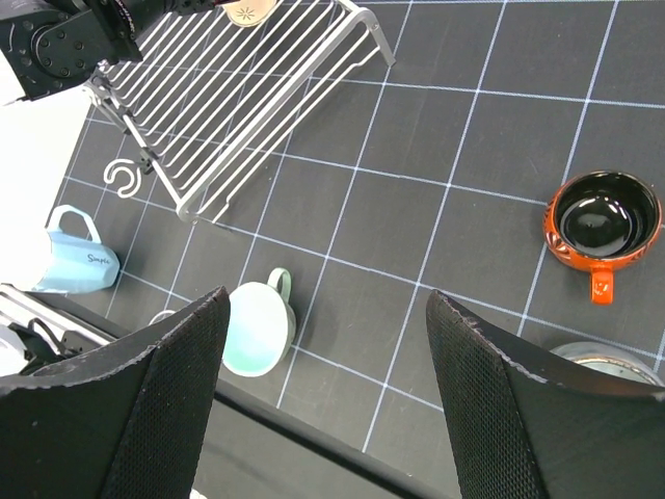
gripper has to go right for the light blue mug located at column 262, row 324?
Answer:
No
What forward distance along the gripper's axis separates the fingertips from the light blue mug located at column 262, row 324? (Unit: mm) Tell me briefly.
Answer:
Something like 151 mm.
